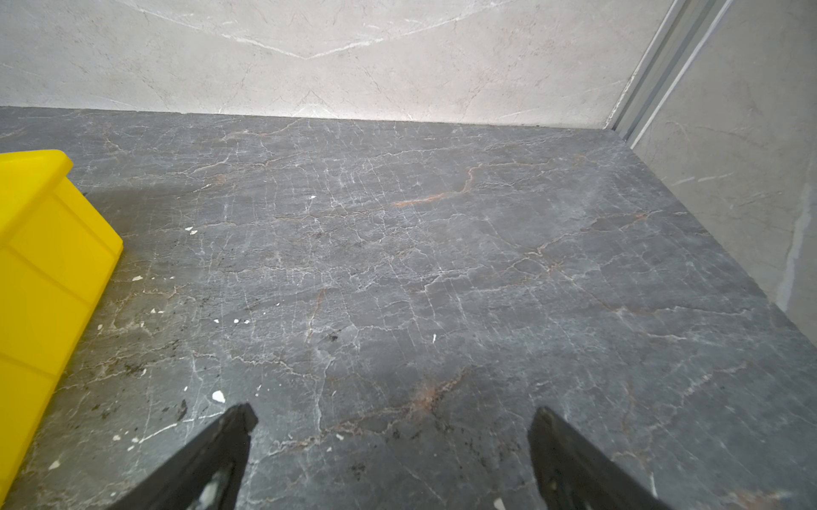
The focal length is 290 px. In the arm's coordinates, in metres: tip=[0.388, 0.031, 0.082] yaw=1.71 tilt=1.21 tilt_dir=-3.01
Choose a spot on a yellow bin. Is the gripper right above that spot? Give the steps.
Yellow bin: pixel (61, 247)
Where the gripper would land: (386, 460)
Error right in the picture ≈ -0.204 m
Error up in the picture ≈ 0.097 m
Picture right, in the arm's axes = (cos(yaw), sin(yaw)) = (cos(1.71), sin(1.71)) = (-0.139, 0.990)
Picture up, in the arm's axes = (-sin(yaw), cos(yaw)) = (-0.990, -0.139)
Move = error right · picture right + error up · picture up = -0.204 · (-0.139, 0.990) + 0.097 · (-0.990, -0.139) = (-0.068, -0.215) m
New position = tip + move = (0.388, 0.031) + (-0.068, -0.215) = (0.320, -0.184) m
Distance to move = √((-0.068)² + (-0.215)²) = 0.225 m
Lined up (within 0.02 m)? 0.225 ≥ 0.02, so no
